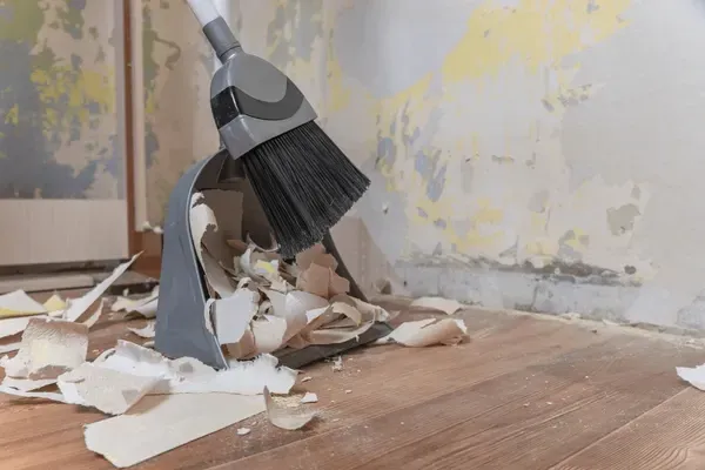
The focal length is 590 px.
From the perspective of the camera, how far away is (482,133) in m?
1.02

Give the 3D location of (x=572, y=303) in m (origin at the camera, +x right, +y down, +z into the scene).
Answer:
(0.35, 0.11, 0.92)

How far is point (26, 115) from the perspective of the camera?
60.9 inches

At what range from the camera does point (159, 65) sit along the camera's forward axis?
1.72 meters

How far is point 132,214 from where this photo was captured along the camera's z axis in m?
1.63

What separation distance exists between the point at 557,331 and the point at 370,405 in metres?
0.41

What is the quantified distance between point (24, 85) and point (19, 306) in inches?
30.4

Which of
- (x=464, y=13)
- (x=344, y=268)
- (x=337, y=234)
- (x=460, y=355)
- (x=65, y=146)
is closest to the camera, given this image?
(x=460, y=355)

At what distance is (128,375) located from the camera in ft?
1.94

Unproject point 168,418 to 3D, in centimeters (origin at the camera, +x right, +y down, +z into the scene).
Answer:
(-16, 16, 51)

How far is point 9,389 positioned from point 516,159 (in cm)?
78

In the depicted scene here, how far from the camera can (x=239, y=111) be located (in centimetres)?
68

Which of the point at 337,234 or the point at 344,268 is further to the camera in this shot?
the point at 337,234

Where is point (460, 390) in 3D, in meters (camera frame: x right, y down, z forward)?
(0.11, 0.16, 0.59)

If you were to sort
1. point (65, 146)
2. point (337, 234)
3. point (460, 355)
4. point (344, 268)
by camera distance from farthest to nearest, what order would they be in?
point (65, 146) → point (337, 234) → point (344, 268) → point (460, 355)

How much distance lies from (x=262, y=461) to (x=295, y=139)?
412 mm

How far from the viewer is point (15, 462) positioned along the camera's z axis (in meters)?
0.43

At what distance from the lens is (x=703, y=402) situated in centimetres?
55

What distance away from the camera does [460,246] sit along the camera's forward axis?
1.06 m

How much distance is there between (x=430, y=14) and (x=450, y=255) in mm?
450

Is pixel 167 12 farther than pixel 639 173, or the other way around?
pixel 167 12

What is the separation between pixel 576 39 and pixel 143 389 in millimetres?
768

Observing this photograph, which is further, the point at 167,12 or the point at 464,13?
the point at 167,12
